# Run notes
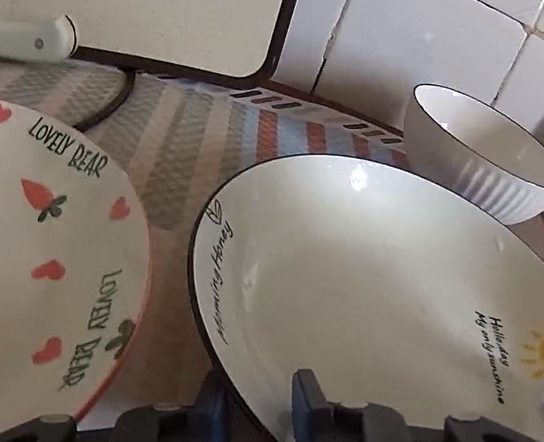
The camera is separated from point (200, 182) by 10.6 inches.
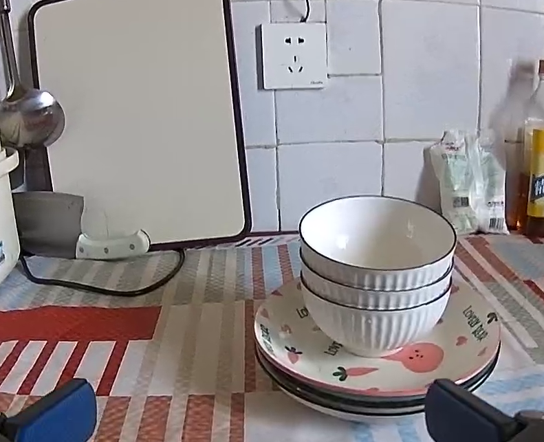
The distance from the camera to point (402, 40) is 26.5 inches.
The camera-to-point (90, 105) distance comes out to 25.5 inches.
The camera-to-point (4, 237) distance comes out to 23.0 inches.
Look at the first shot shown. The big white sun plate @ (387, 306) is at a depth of 9.0 inches.
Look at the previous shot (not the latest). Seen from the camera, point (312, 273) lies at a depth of 8.8 inches.
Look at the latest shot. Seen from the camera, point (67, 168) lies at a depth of 26.2 inches.
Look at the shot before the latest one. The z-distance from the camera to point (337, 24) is 15.0 inches.
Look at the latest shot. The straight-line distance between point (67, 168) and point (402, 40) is 19.5 inches.
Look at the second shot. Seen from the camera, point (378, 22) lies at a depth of 26.2 inches.
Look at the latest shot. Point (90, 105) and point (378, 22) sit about 16.0 inches from each other.
